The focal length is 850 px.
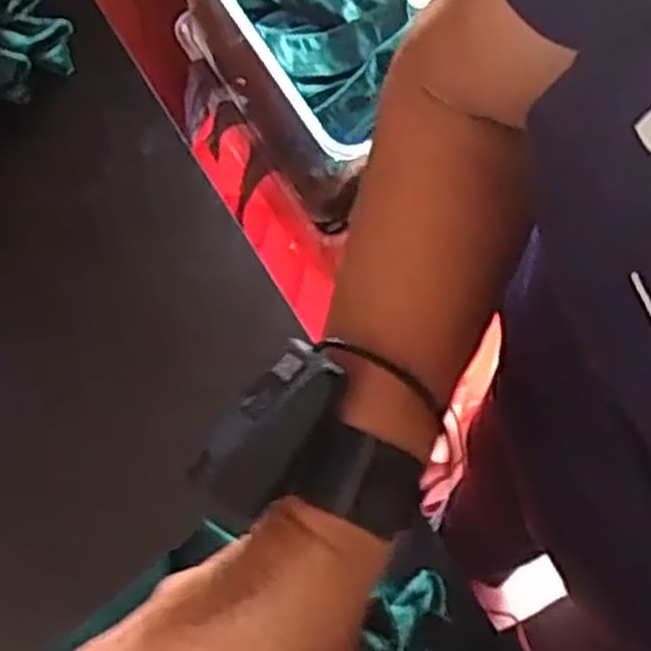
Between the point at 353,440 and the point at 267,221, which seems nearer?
the point at 353,440

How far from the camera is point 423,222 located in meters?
0.36

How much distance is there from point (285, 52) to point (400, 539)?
17.48 inches

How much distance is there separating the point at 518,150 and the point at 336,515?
16.6 centimetres

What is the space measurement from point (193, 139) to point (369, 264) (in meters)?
0.55

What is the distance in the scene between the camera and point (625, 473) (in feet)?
1.26

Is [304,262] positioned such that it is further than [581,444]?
Yes

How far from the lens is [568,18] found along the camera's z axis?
32.3 centimetres

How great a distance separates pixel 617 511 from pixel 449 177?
0.16 metres

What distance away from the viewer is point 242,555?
35.2cm

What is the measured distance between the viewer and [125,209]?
574 millimetres

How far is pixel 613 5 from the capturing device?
0.32 m

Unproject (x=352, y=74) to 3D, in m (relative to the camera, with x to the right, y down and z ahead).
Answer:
(0.023, -0.222, 0.748)

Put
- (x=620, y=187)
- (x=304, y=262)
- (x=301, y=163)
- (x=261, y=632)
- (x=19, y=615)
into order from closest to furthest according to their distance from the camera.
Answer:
(x=261, y=632)
(x=620, y=187)
(x=19, y=615)
(x=301, y=163)
(x=304, y=262)

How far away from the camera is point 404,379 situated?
35.3 cm

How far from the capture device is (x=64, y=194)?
1.843 ft

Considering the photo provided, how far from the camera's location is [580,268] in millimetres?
381

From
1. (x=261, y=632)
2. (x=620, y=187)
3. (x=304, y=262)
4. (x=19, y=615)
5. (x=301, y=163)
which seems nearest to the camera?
(x=261, y=632)

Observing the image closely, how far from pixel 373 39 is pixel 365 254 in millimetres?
463

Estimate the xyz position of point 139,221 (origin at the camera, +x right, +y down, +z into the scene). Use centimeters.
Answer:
(-12.9, -7.2, 57.7)

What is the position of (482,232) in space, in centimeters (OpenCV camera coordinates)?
(6.5, -3.9, 36.3)

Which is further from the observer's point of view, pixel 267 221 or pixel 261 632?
pixel 267 221

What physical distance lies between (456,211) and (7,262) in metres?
0.33
